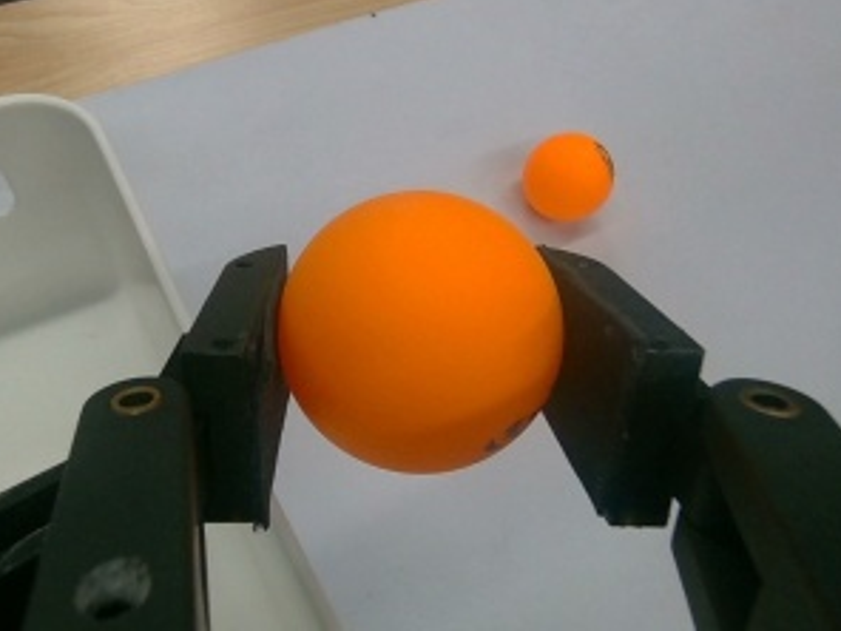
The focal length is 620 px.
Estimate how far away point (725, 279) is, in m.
0.29
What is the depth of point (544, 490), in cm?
23.5
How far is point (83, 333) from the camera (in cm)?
23.7
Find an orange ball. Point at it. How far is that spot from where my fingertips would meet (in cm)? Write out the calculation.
Where the fingertips would meet: pixel (402, 325), depth ≈ 11.2 cm
Orange ball: pixel (569, 166), depth ≈ 27.0 cm
Forward = object depth - fingertip depth = 27.0 - 11.2 = 15.8 cm
Right of the fingertips ≈ 8.9 cm
Down from the fingertips ≈ -6.0 cm
Distance = √(forward² + right² + down²) = √(15.8² + 8.9² + (-6.0)²) = 19.1 cm
